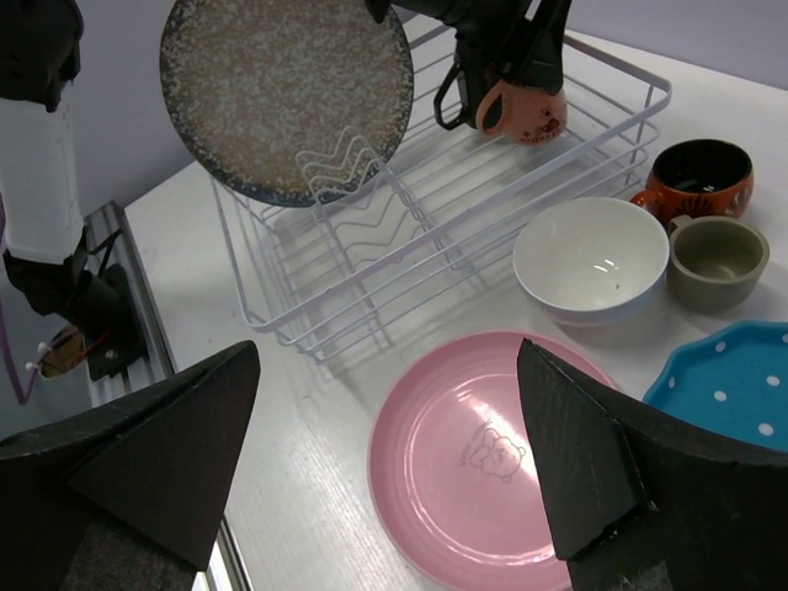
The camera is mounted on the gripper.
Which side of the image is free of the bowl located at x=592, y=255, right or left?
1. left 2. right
1. left

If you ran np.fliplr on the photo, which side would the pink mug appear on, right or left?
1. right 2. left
2. left

